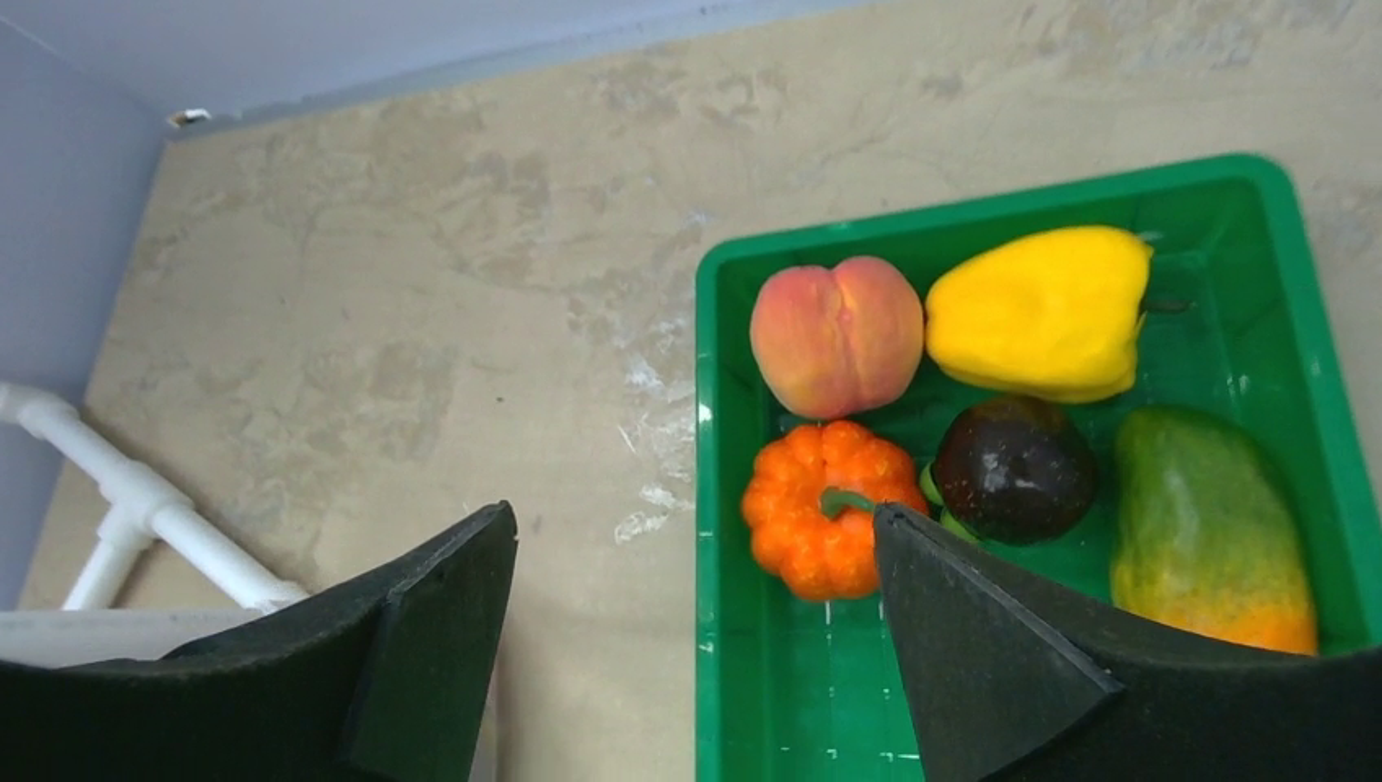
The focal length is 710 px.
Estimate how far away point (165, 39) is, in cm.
57.6
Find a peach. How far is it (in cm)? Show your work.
Position in the image: (836, 325)
Opposite edges: (754, 353), (922, 324)
Apparent span = sqrt((922 - 754)**2 + (353 - 324)**2) = 170 px
Real span ~ 7.6 cm
Depth = focal length * real span / apparent span = 710 * 7.6 / 170 = 31.7 cm
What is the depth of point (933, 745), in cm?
11.3
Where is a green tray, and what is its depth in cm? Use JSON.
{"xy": [804, 720], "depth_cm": 33.5}
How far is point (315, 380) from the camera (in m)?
0.509
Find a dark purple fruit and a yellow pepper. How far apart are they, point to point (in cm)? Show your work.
Dark purple fruit: at (1014, 468), depth ~ 27.8 cm
Yellow pepper: at (1034, 310), depth ~ 28.9 cm
Offset in the image plane ~ 6.5 cm
Depth offset = 28.9 - 27.8 = 1.1 cm
Total distance = sqrt(offset in the image plane**2 + depth offset**2) = sqrt(6.5**2 + 1.1**2) = 6.6 cm
